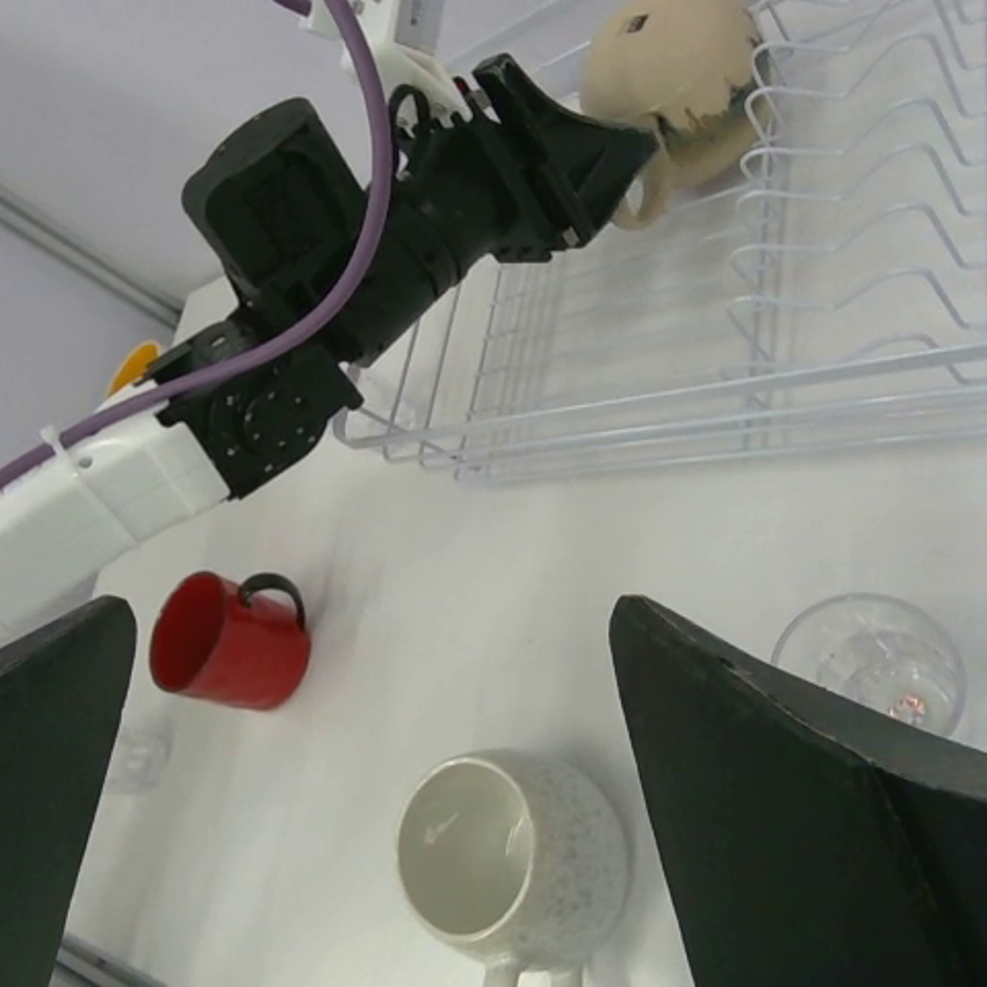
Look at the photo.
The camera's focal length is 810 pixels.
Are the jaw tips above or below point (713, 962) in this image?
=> Above
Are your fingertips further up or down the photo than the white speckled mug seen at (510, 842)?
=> Up
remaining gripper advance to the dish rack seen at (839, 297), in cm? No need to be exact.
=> Approx. 27 cm
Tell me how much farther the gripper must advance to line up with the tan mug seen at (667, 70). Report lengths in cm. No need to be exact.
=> Approx. 37 cm
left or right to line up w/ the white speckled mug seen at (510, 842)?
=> Right
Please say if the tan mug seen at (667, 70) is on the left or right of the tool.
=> Right
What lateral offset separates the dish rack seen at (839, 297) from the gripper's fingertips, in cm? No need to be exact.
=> 24 cm right
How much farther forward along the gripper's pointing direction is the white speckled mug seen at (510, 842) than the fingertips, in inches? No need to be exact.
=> Approx. 2 in
